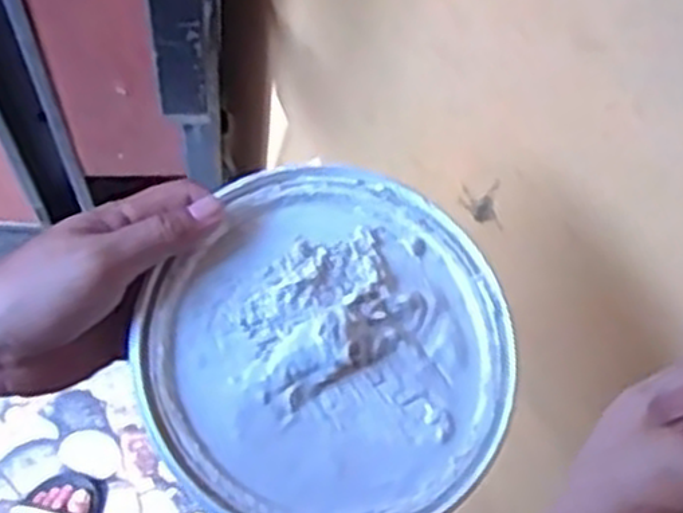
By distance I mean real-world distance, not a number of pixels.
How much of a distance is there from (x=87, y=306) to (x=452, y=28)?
27.1 centimetres

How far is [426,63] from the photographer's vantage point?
0.628 metres

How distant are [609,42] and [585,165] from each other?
0.106 m

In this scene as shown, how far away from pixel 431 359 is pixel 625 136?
0.485 feet

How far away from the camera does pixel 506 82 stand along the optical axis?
56.7 centimetres

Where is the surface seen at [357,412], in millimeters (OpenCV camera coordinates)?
(7, 74, 481)

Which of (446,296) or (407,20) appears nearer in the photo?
(446,296)

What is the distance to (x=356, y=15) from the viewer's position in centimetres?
65.7

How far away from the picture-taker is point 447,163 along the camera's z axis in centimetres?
69.1

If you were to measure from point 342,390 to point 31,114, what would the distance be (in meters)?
0.557

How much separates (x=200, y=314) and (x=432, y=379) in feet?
0.381

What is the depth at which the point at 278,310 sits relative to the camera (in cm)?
47.9

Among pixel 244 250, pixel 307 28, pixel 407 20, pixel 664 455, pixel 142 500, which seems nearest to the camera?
pixel 664 455

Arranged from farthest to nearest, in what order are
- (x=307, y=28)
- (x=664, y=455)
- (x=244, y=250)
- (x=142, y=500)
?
1. (x=142, y=500)
2. (x=307, y=28)
3. (x=244, y=250)
4. (x=664, y=455)

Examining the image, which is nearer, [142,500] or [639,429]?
[639,429]

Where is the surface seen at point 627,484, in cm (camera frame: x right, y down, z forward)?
(12.3, 9.8, 44.8)

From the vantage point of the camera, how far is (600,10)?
0.458 meters

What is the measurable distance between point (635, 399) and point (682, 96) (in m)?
0.137

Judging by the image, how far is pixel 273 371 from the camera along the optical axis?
47.2 cm

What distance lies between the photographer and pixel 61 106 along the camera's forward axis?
856mm

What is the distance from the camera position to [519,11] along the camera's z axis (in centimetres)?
51.0

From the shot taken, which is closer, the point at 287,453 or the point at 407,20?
the point at 287,453

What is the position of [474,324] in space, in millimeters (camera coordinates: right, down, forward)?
(65, 33, 503)
